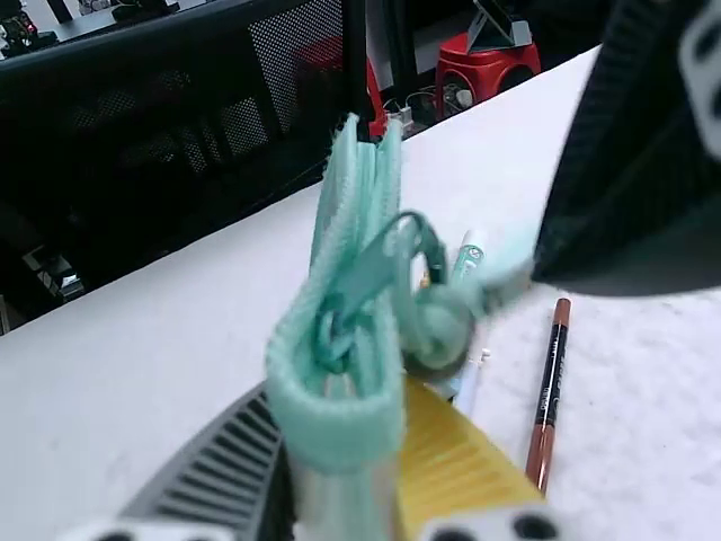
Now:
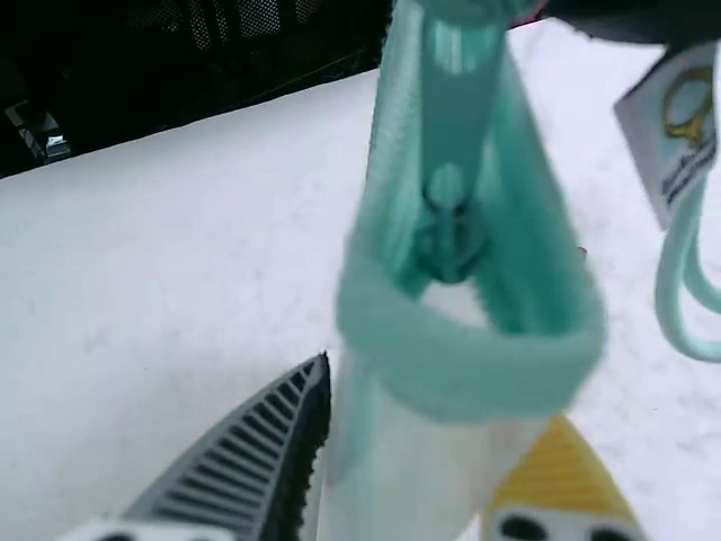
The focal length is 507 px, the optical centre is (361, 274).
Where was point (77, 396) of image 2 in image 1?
[101, 512]
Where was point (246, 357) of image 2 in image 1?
hidden
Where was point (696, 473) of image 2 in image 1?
out of view
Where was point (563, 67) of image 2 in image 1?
[526, 119]
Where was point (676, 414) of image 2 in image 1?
[695, 439]
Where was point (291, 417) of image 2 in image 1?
on the gripper
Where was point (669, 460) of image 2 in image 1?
[696, 488]
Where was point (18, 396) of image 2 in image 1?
[46, 520]
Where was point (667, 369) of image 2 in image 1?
[678, 394]
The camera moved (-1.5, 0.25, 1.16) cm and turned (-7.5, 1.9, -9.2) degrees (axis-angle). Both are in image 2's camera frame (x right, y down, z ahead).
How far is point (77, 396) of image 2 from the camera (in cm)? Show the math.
In image 1: (101, 512)
Lens distortion: small
Corrected for the turn = (101, 512) rotated by (7.5, -1.9, 9.2) degrees = (63, 395)
Shift in x = 63 - 77 = -14 px
Pixels from centre = 63 - 361 = -298 px
Depth = (focal length * move right - pixels from centre * move ahead) / shift = (507 * (-1.5) - (-298) * 1.16) / (-14) = (-760.5 - (-345.68)) / (-14) = -414.82 / (-14) = 29.6 cm
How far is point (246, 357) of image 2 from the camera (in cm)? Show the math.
In image 1: hidden, so can't triangulate
Depth ~ 30.5 cm
